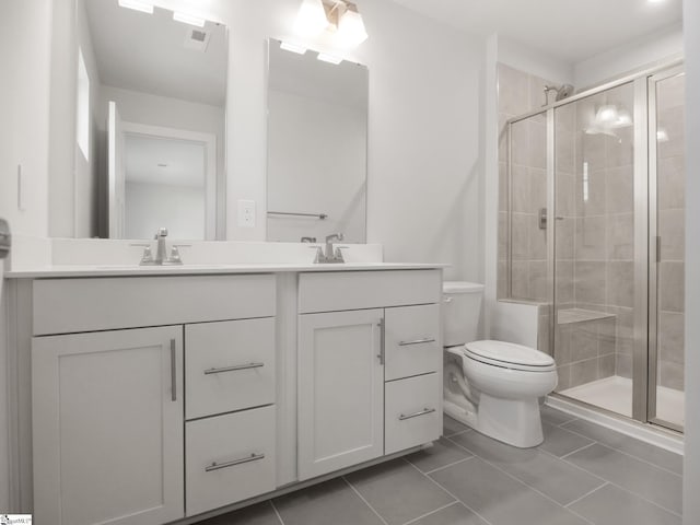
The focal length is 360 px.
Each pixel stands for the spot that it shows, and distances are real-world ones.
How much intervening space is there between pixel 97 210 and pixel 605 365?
2954mm

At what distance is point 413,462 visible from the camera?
5.22 feet

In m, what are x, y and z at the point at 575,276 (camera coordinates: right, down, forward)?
(1.51, 0.09, 2.43)

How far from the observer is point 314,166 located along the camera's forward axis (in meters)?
1.93

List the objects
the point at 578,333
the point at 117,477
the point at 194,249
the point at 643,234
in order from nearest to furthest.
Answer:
the point at 117,477
the point at 194,249
the point at 643,234
the point at 578,333

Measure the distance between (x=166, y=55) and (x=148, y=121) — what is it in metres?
0.31

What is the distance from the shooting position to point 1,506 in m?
0.87

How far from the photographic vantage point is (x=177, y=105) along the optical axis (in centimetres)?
162

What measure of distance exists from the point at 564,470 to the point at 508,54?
2.51 metres

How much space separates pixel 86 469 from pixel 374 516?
0.90 meters

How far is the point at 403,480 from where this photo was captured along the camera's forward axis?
146cm

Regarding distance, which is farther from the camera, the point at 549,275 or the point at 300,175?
the point at 549,275

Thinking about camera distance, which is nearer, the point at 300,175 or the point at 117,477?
the point at 117,477

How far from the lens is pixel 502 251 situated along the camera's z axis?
2447mm

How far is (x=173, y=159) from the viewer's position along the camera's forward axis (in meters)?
1.62

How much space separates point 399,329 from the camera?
151 cm

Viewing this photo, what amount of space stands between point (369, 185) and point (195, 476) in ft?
5.14

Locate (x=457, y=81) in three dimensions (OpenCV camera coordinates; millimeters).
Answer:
(711, -1194, 2395)

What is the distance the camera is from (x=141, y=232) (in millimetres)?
1531

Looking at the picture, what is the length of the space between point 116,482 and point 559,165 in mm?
2749

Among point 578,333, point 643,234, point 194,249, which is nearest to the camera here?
point 194,249

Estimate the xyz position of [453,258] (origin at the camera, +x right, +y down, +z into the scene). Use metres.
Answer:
(0.68, -0.03, 2.40)

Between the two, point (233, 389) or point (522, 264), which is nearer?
point (233, 389)
